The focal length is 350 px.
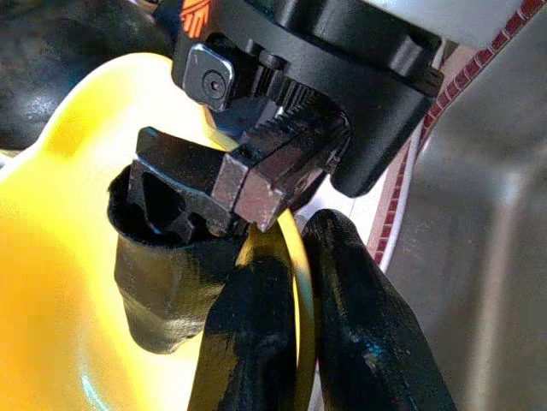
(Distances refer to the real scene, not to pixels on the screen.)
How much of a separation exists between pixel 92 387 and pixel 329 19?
5.99 inches

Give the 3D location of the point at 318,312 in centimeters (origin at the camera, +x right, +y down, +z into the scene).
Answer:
(0.9, 2.2, 7.1)

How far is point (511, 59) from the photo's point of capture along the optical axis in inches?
13.61

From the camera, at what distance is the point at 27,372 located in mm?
124

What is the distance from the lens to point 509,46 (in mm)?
336

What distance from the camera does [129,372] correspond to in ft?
0.445

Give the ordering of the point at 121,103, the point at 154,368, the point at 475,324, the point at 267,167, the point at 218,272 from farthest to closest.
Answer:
the point at 475,324, the point at 154,368, the point at 121,103, the point at 218,272, the point at 267,167

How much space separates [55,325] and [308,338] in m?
0.115

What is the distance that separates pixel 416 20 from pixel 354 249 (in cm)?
4.6

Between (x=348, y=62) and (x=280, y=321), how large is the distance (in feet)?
0.171

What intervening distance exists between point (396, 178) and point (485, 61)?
0.632 feet

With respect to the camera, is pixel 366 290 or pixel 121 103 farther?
pixel 121 103

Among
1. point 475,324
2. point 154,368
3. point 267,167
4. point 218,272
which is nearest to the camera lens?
point 267,167

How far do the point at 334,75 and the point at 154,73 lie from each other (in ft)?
0.189

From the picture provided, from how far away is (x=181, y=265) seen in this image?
0.083m

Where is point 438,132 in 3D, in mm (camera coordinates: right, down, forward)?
(218, -98, 458)

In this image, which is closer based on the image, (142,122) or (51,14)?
(142,122)

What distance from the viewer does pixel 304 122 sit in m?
0.077

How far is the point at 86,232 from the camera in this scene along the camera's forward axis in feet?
0.436

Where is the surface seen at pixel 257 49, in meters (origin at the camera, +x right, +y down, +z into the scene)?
(-0.004, -0.036, 0.078)

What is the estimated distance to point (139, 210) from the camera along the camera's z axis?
8.3 centimetres

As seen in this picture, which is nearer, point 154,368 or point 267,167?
point 267,167

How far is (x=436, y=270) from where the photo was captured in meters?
0.436
